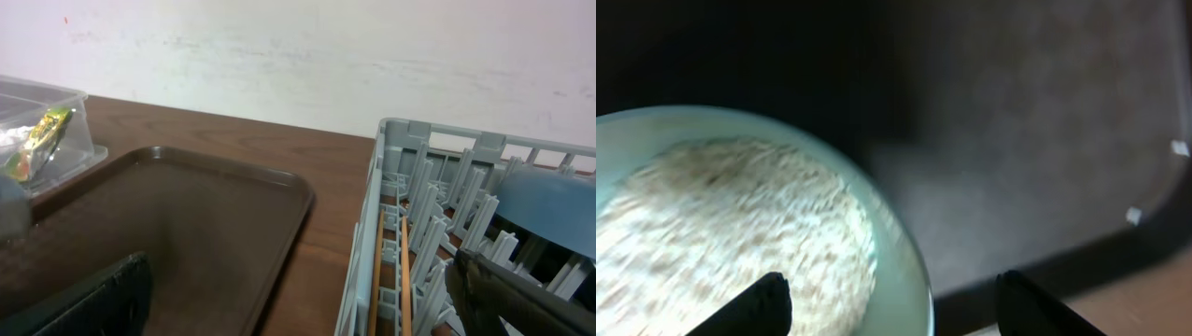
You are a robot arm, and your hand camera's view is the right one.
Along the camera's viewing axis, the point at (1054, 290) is 15cm out.
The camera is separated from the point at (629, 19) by 11cm.
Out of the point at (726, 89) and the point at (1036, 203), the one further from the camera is the point at (1036, 203).
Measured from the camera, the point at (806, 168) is 12cm away.
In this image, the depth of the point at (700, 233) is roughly 12cm.
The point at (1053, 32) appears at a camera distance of 13cm.
